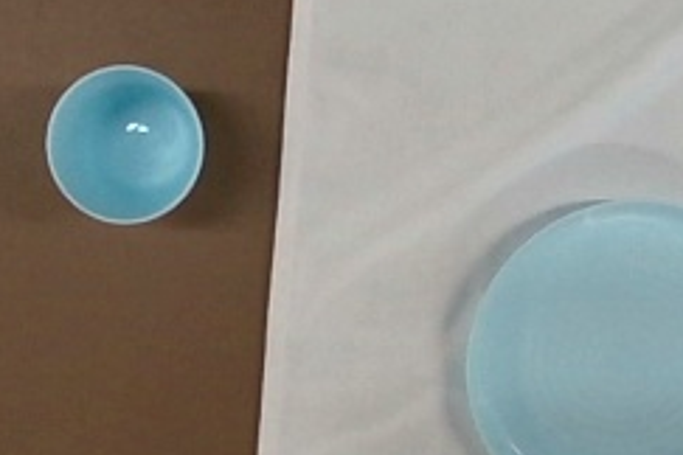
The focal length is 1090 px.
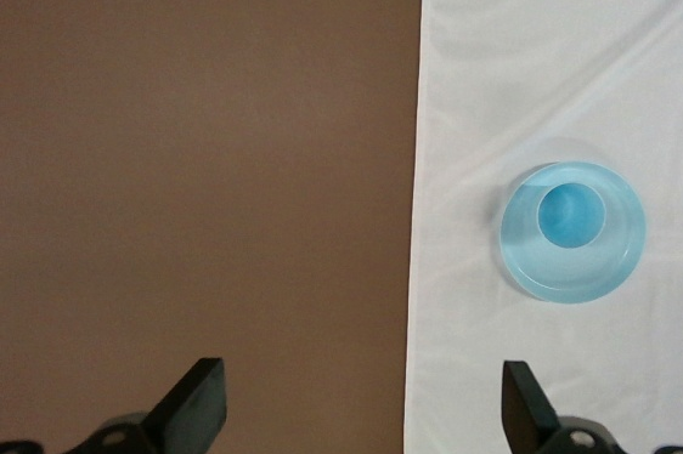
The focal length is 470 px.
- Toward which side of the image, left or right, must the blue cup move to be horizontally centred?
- left
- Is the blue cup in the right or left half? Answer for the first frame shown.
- left
